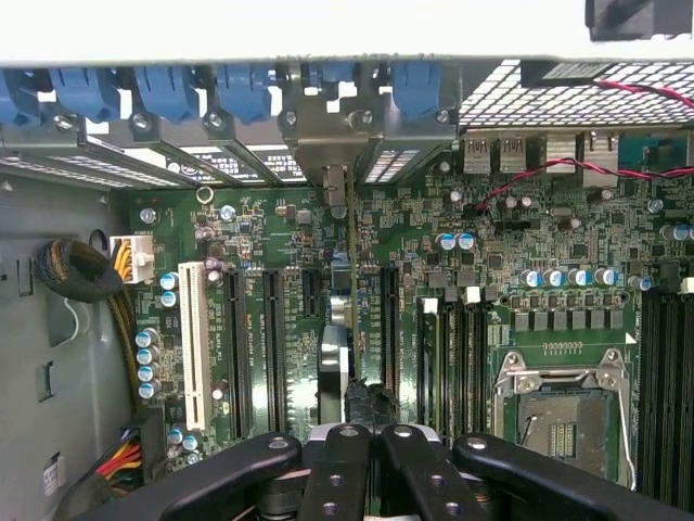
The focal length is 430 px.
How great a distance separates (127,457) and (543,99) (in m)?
0.235

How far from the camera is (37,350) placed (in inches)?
6.48

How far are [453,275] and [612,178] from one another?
86mm

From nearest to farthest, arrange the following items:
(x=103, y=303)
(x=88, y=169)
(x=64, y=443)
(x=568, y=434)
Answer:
(x=88, y=169), (x=64, y=443), (x=103, y=303), (x=568, y=434)

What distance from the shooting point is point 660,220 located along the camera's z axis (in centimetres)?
22.9

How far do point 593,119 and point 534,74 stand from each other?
108 millimetres

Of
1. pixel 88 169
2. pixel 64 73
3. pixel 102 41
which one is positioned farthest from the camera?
pixel 88 169

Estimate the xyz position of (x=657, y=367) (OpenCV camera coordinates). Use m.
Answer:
(0.173, 0.056, 0.234)

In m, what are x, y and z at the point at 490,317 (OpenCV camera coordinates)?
(0.078, 0.028, 0.230)

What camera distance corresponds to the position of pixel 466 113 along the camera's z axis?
16.8 cm

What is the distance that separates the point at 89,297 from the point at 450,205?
173 mm

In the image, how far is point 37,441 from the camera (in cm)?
16.3

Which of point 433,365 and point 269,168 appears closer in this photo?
point 269,168

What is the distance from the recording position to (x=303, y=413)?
0.232 m

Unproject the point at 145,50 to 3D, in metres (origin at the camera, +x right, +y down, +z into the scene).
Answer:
(-0.035, -0.038, 0.074)

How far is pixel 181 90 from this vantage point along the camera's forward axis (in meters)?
0.102

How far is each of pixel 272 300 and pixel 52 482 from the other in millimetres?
119

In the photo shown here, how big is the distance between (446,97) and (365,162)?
4.3cm

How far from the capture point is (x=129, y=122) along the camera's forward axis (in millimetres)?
113

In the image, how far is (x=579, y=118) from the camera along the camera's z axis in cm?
17.8

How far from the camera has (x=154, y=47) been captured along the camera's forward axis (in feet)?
0.242

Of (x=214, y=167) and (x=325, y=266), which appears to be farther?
(x=325, y=266)

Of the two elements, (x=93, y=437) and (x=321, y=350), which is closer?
(x=321, y=350)
